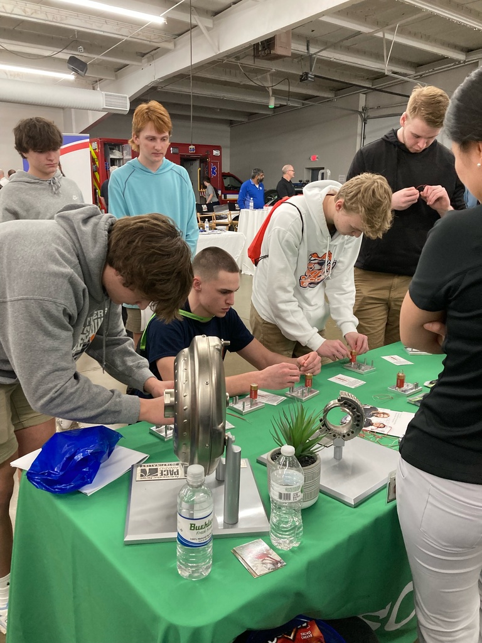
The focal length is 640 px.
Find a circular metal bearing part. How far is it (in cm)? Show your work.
Position in the image: (198, 403)
Endpoints: (201, 335), (205, 473)
Size in the image = √((205 - 201)² + (473 - 335)²) = 138 px
Real size ≈ 24.3 cm
Distance = focal length · real size / size in the image = 640 · 24.3 / 138 = 112.7 cm
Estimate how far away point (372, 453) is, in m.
1.53
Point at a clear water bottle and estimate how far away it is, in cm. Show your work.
Position in the image: (194, 526)
Endpoints: (194, 580), (195, 464)
Size in the image = √((195 - 194)² + (580 - 464)²) = 116 px
Real size ≈ 20.2 cm
Distance = focal length · real size / size in the image = 640 · 20.2 / 116 = 111.4 cm
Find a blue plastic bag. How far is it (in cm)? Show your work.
Position in the image: (72, 458)
Endpoints: (31, 483), (117, 431)
Size in the image = √((117 - 31)² + (483 - 431)²) = 100 px
Real size ≈ 21.1 cm
Distance = focal length · real size / size in the image = 640 · 21.1 / 100 = 135.0 cm
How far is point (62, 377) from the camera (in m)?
1.33
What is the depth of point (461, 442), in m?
1.12
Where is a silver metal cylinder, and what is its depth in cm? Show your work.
Position in the image: (232, 482)
Endpoints: (231, 436), (231, 524)
Size in the image = 524 - 436 = 88 px
Real size ≈ 17.0 cm
Distance = focal length · real size / size in the image = 640 · 17.0 / 88 = 123.6 cm
